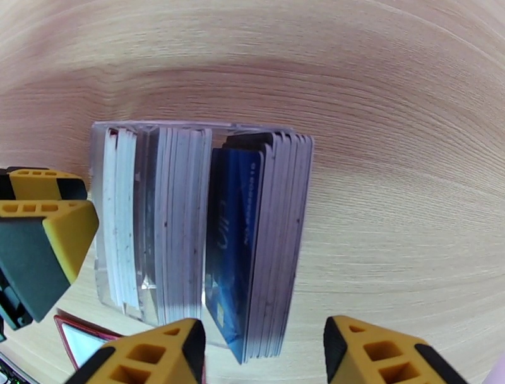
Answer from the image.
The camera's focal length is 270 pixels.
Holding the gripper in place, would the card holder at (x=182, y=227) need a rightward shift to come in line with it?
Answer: Yep
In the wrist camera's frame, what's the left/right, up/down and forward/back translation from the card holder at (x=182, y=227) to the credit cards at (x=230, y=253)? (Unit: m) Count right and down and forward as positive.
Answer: (+0.018, +0.010, +0.002)
